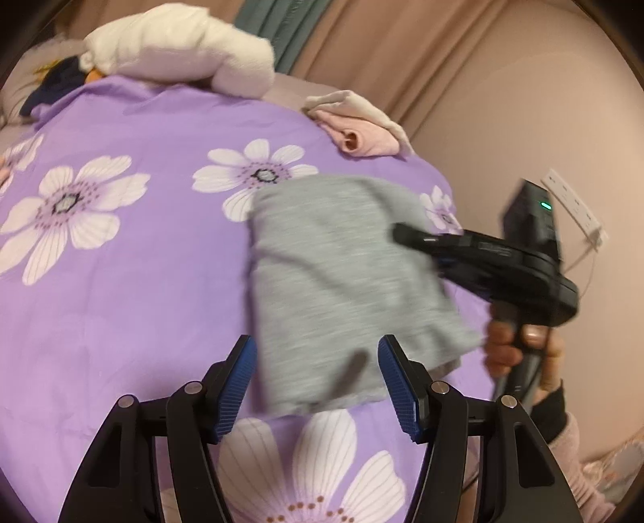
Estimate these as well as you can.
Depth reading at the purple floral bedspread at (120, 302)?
6.6 inches.
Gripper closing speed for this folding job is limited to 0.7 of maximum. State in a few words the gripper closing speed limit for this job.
0.7 of maximum
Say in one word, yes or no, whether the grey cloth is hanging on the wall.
No
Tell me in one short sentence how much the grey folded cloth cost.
The photo can't show what the grey cloth cost.
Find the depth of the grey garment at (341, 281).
7.5 inches.
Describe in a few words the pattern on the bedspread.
Large white flowers on purple
